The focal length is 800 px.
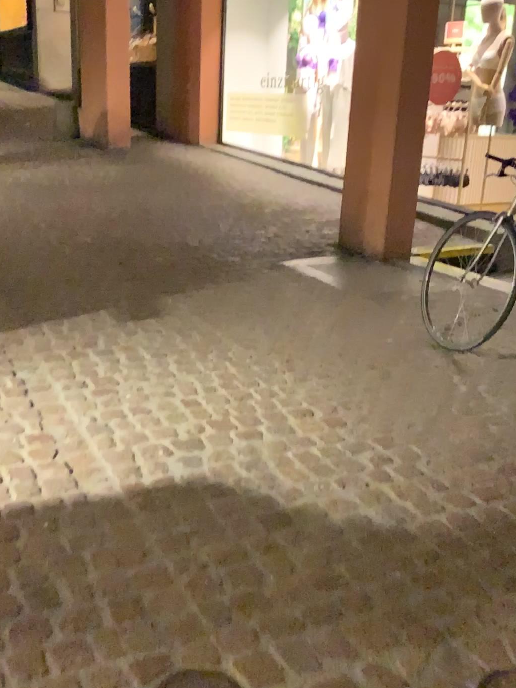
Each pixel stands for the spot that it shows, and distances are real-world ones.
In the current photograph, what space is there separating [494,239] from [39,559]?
2.54 m

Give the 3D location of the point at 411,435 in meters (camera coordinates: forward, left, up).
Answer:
(3.03, -0.58, -0.35)

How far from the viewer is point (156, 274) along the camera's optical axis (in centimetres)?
492

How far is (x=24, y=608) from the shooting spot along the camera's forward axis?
1946mm

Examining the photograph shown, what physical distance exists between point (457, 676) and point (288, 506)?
801 mm

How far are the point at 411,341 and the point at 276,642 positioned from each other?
7.73 feet

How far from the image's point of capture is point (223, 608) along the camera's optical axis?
6.56ft

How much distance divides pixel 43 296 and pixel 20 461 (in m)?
1.85

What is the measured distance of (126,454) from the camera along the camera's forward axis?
2747mm

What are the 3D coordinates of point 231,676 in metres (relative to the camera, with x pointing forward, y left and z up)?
(1.78, 0.06, -0.75)

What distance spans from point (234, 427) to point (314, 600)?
1036 millimetres

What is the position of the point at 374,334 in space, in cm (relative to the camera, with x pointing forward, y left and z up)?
(410, -59, 5)

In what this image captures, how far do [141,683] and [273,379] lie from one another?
1868 mm

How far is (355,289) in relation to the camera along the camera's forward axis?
4.92 metres

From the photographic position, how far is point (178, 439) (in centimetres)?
288

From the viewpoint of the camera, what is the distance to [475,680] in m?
1.83

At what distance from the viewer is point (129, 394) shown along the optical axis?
10.6 feet

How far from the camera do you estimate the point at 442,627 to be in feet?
6.53
